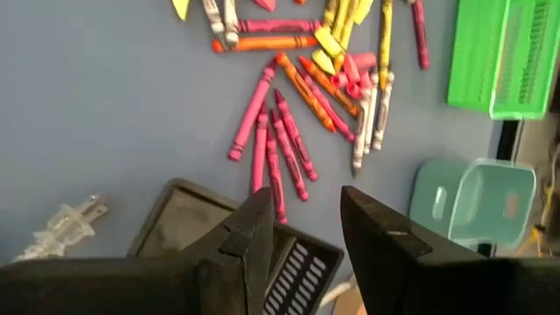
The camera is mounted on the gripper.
**Question:** Zoomed in at the top of this image and scrolling down, which of the orange crayon at x=283, y=60 or the pink crayon at x=289, y=121 comes into view first?
Options: the orange crayon | the pink crayon
**Answer:** the orange crayon

**Question:** Calling sorted(objects, key=lambda o: o.y) on pixel coordinates with y pointing down, which is first, the orange crayon at x=283, y=60 or the pink crayon at x=289, y=121?
Options: the pink crayon | the orange crayon
**Answer:** the orange crayon

